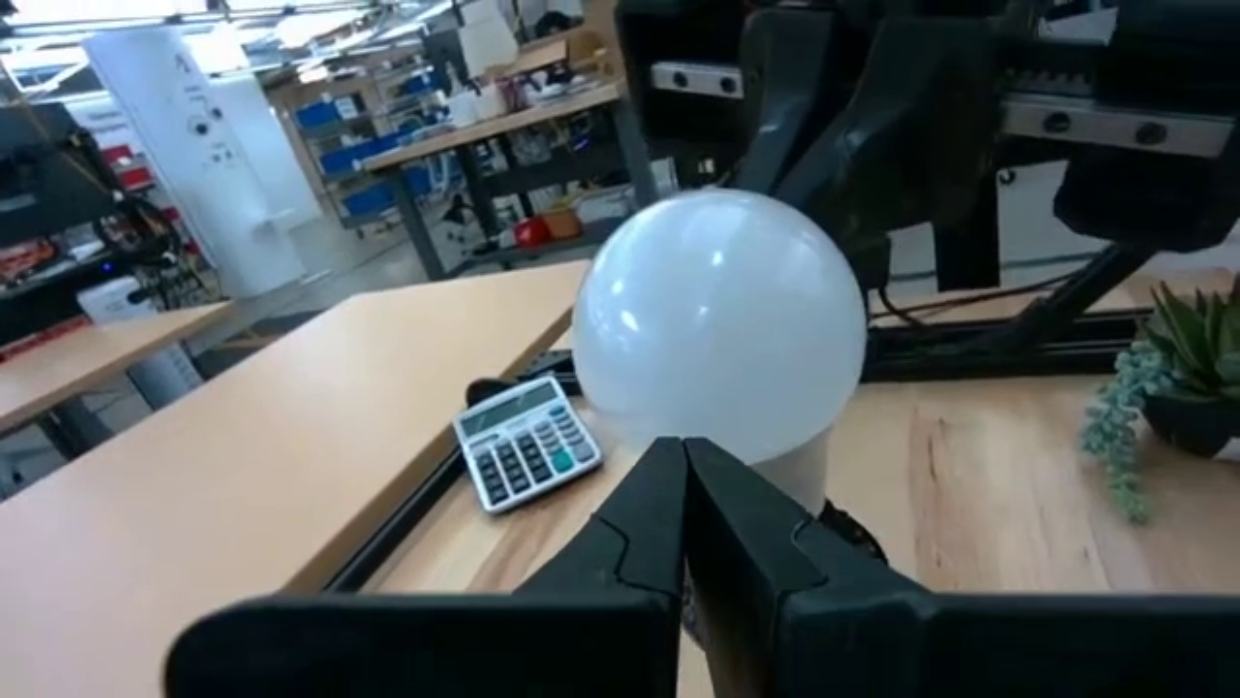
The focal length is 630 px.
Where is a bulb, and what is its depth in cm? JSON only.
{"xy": [721, 311], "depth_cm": 12.2}
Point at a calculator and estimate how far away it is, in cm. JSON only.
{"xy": [527, 443], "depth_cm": 62.8}
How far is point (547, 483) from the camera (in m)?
0.575
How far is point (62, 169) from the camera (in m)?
2.263
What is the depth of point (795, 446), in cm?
12.4
